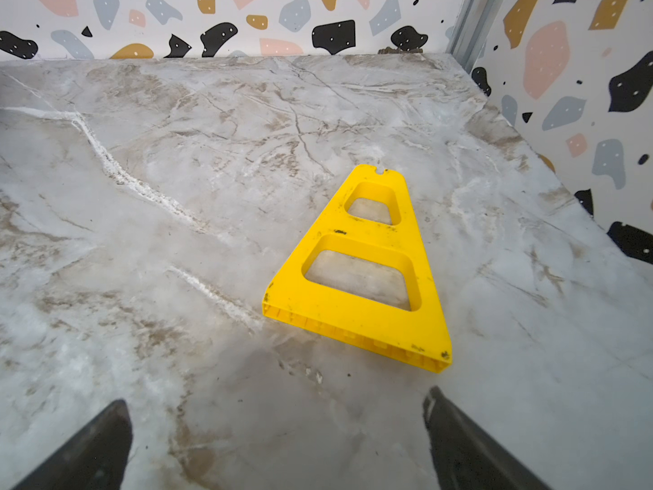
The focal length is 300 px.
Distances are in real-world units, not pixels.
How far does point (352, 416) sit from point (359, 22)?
16.12 inches

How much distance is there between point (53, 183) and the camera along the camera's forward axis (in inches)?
7.95

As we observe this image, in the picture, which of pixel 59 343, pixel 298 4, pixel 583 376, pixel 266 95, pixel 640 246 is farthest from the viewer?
pixel 298 4

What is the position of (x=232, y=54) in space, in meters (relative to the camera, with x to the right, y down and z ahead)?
(-0.122, -0.230, 0.376)

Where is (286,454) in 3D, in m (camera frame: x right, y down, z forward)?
(-0.018, 0.087, 0.135)

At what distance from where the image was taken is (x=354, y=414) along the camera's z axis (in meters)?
0.149

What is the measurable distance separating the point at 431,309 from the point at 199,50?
39.3 centimetres

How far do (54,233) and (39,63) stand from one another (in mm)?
269

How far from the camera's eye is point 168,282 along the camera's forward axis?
17.2 centimetres

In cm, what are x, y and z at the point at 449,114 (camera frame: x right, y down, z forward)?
(11.9, -12.2, 32.3)

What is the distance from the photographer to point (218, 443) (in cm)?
13.2

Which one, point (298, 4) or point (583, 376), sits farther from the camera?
point (298, 4)

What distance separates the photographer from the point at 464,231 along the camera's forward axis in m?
0.228

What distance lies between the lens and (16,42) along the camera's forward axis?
0.319m

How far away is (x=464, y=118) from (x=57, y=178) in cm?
36.5

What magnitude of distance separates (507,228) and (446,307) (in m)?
0.086

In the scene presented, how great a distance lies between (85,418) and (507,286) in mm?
239

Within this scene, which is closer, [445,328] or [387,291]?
[445,328]

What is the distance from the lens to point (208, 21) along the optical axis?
0.349m

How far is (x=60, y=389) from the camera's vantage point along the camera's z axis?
131mm

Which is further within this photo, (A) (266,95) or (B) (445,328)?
(A) (266,95)

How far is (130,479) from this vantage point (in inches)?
4.66

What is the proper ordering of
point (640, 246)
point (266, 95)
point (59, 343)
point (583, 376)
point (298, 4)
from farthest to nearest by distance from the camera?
point (298, 4)
point (266, 95)
point (640, 246)
point (583, 376)
point (59, 343)
